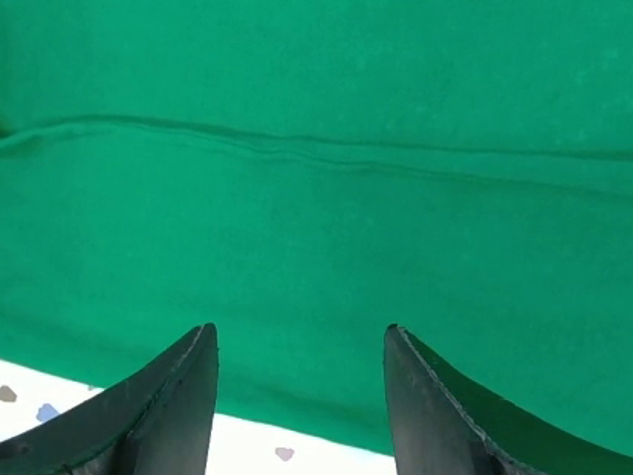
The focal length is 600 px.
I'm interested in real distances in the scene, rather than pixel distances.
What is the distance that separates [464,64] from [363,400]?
138mm

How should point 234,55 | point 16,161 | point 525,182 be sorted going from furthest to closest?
point 16,161 → point 234,55 → point 525,182

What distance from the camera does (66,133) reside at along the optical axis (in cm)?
28.2

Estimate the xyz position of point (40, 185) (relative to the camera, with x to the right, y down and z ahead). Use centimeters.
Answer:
(-13.6, -2.5, 29.3)

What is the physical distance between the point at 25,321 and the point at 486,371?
235mm

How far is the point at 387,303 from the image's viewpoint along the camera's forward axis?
9.46 inches

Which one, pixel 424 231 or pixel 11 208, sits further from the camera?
pixel 11 208

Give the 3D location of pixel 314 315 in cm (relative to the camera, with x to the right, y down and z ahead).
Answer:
(-0.1, 3.3, 25.3)

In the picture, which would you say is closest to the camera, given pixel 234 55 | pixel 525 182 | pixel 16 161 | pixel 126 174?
pixel 525 182

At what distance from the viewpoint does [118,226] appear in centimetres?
28.1

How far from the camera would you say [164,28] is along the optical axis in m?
0.26

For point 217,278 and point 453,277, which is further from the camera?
point 217,278

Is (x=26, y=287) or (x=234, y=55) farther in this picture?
(x=26, y=287)

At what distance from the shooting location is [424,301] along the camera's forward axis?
0.23 metres

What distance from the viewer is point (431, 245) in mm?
230

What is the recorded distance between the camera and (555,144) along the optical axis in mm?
210

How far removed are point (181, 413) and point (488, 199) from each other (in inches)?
5.99

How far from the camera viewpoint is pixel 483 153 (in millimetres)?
218

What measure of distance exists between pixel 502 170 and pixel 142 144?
6.04 inches

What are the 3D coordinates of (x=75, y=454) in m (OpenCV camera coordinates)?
(-0.029, 0.026, 0.071)

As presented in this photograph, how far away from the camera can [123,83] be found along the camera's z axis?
0.27 metres

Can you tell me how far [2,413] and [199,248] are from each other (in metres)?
0.18

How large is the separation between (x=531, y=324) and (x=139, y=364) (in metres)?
0.18
